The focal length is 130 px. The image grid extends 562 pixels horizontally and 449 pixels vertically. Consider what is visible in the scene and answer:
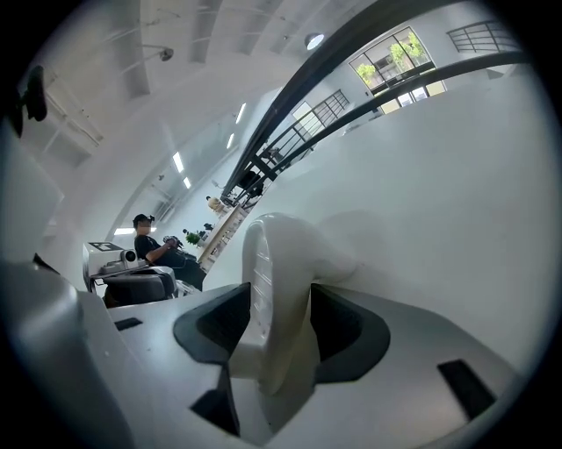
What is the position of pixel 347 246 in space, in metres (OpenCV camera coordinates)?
(0.069, 0.026, 0.130)

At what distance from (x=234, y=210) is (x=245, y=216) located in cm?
15.8

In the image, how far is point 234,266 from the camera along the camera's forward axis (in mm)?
340

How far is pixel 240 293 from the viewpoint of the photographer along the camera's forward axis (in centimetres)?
7.8

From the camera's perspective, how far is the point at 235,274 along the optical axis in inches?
11.93

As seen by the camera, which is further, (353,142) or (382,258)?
(353,142)

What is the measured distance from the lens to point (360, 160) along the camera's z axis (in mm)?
204

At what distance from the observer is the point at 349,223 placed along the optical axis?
14.8 cm

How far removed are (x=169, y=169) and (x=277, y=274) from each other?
5.389 meters

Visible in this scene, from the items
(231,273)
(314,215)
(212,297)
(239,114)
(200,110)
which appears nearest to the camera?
(212,297)

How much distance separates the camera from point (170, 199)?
4.592 m

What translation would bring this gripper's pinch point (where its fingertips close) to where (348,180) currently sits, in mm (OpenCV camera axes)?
(116, -122, 93)

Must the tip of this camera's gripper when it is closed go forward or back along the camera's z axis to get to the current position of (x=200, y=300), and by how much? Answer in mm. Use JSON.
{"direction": "back", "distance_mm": 48}

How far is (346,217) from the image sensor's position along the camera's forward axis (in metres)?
0.156

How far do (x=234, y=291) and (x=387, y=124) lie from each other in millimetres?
382

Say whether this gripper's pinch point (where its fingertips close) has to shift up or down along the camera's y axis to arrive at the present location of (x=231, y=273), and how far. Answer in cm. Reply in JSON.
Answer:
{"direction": "down", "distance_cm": 8.2}

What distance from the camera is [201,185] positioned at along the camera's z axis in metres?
5.040

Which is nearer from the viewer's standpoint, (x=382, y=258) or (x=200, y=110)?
(x=382, y=258)

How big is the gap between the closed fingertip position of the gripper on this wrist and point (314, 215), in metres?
0.137

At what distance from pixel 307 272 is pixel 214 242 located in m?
1.519

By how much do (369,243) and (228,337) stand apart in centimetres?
13.5

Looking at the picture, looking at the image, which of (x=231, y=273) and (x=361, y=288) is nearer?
(x=361, y=288)

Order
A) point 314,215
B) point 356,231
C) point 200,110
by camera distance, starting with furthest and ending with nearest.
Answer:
point 200,110, point 314,215, point 356,231

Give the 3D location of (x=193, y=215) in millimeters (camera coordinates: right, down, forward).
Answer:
(-3622, -286, 4903)

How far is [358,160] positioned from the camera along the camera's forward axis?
0.210m

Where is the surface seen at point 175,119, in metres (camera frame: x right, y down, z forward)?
(-1.977, -1.914, 1.697)

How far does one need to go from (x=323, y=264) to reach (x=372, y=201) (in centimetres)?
10.4
